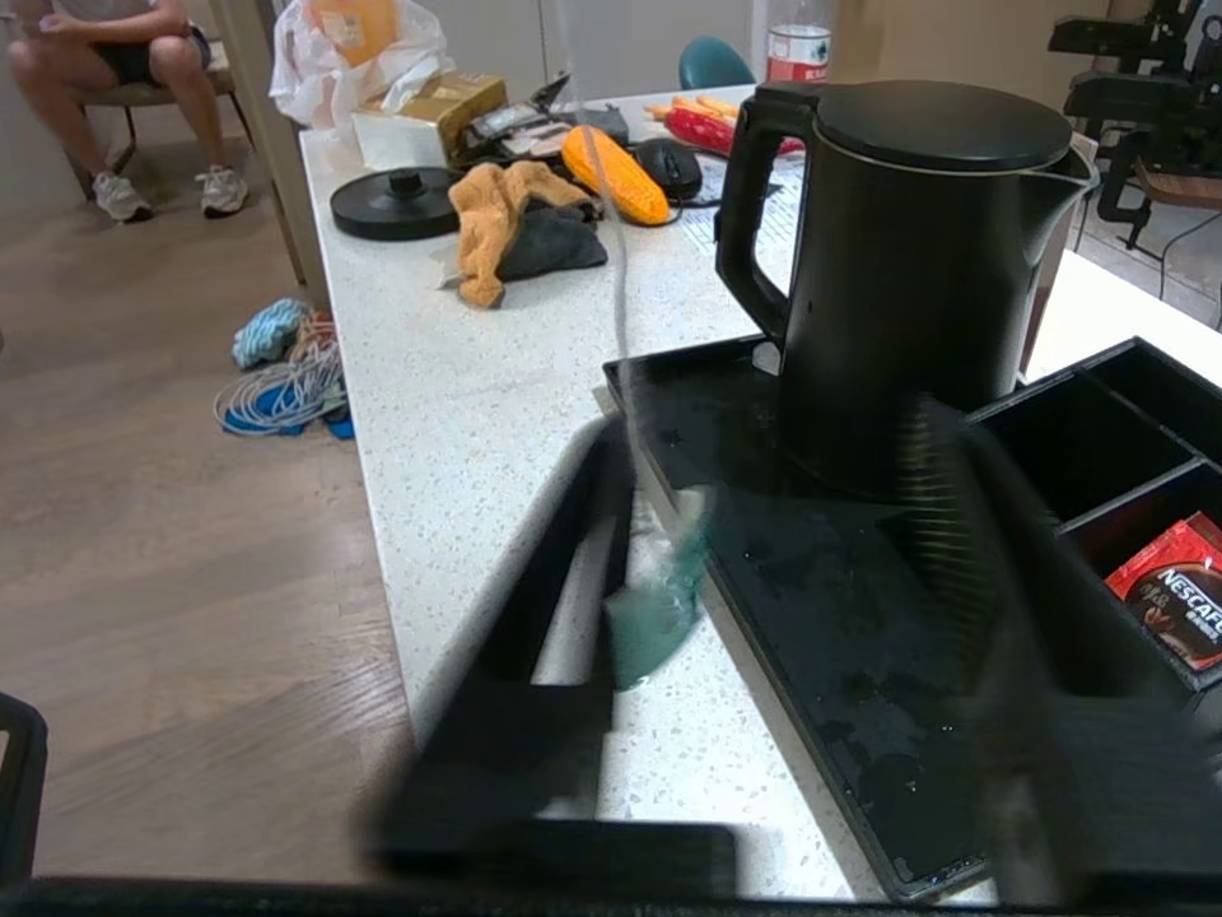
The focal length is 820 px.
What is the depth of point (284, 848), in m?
1.239
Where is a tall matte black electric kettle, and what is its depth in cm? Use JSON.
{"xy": [946, 180], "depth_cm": 37.2}
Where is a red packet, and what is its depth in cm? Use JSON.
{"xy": [1200, 603], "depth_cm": 33.5}
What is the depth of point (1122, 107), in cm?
111.3
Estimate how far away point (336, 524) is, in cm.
178.5
